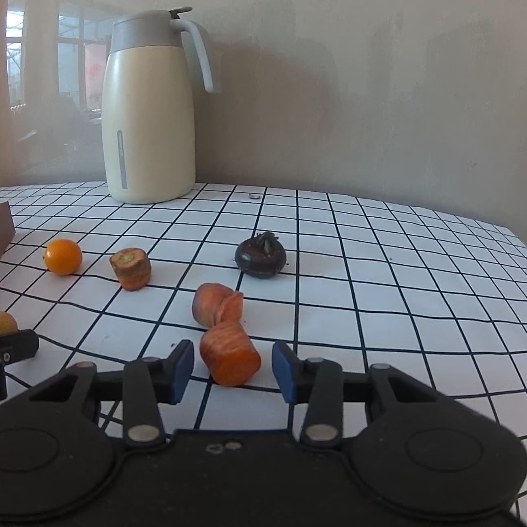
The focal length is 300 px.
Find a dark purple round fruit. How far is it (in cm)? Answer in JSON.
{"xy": [260, 257], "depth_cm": 24.5}
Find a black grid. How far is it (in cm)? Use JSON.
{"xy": [442, 297], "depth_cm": 23.5}
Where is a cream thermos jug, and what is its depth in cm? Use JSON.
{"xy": [147, 103], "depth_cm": 32.5}
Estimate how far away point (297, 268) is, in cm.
27.2
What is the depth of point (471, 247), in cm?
32.4
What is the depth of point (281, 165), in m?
0.464
